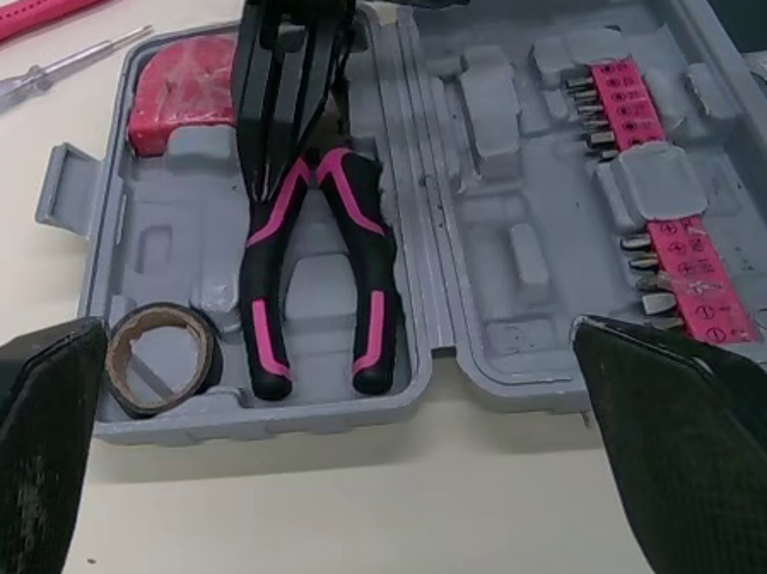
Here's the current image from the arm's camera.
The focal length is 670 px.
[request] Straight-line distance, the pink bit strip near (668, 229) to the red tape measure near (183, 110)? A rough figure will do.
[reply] 19 centimeters
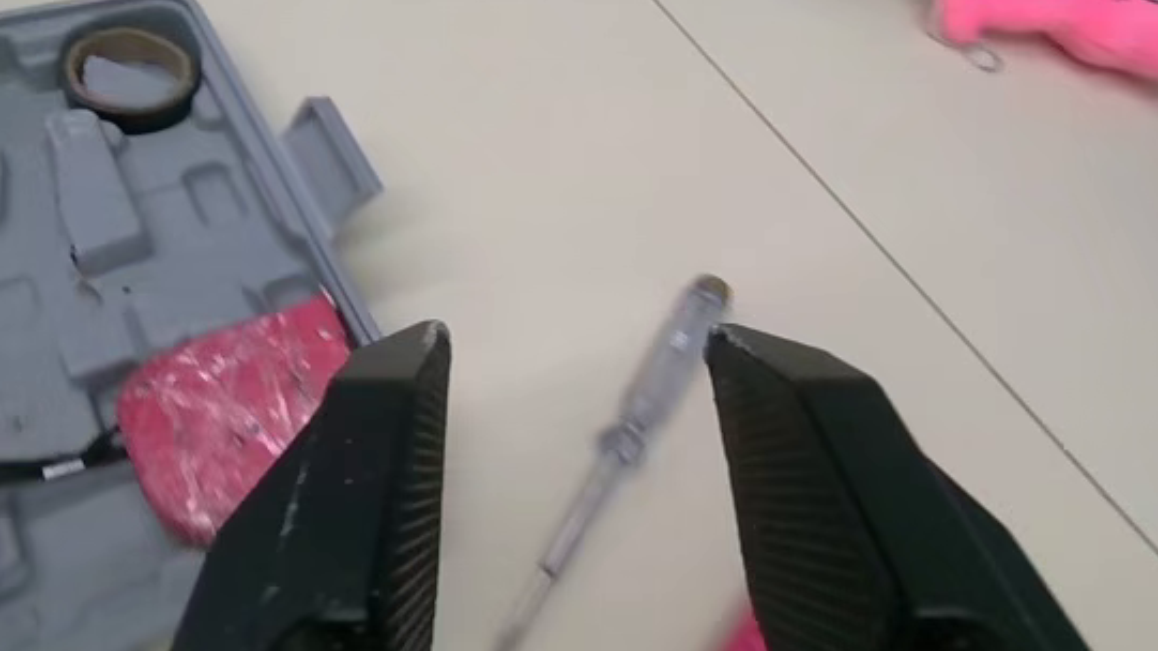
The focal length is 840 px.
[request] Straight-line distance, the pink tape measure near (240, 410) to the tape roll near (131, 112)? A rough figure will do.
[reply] 11 centimeters
